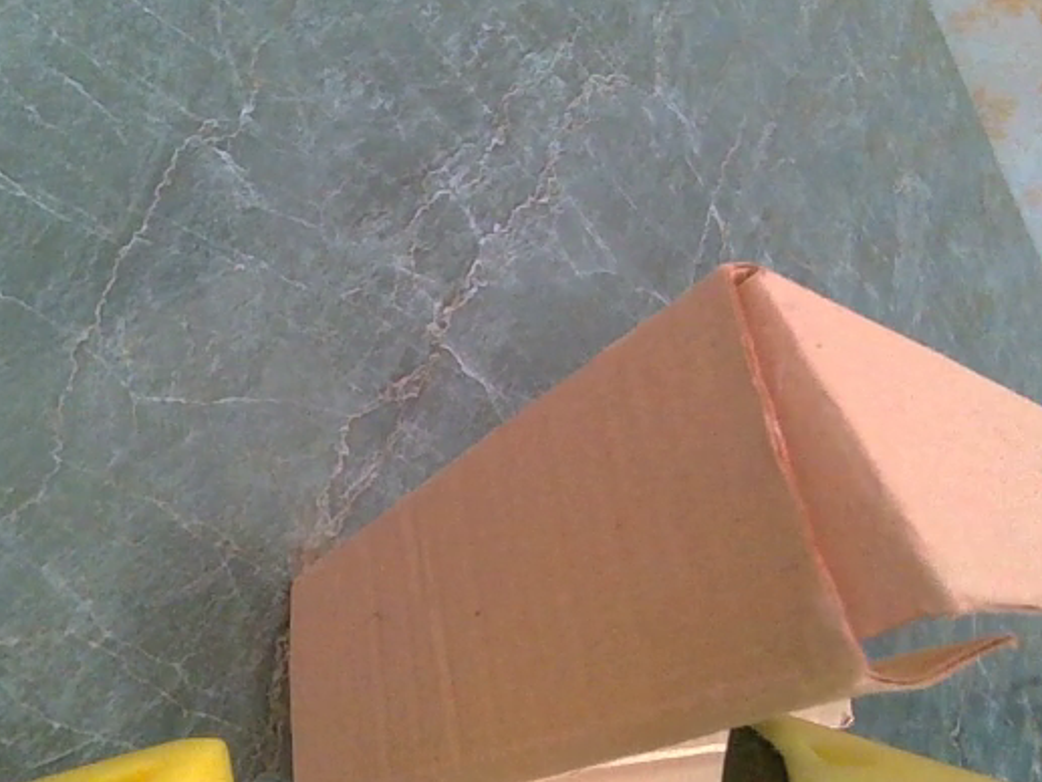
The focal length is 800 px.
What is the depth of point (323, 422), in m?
0.159
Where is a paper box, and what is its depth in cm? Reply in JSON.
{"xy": [658, 565], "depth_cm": 7.9}
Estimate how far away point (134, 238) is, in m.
0.143
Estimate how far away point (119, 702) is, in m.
0.126
